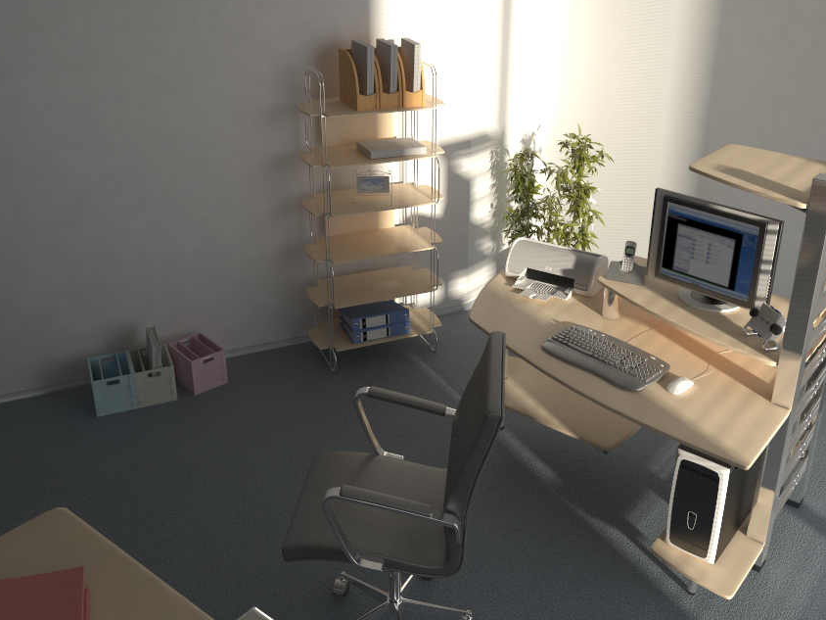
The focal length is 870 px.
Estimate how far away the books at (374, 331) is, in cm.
474.0
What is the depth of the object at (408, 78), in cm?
432.2
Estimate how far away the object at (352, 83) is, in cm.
422.1
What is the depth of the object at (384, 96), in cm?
427.5
